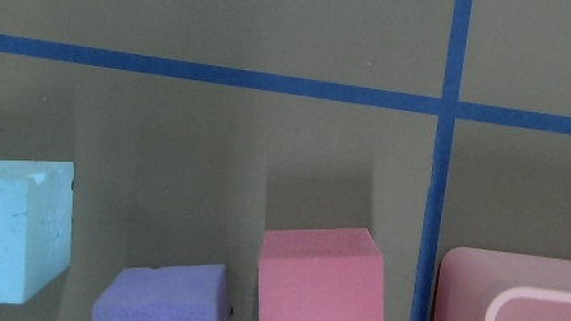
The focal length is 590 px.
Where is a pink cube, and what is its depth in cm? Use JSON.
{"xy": [319, 275], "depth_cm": 28.1}
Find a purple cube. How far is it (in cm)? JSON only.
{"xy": [161, 319], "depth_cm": 27.9}
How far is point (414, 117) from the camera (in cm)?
34.4
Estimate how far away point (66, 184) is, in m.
0.330
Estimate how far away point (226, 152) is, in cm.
34.0
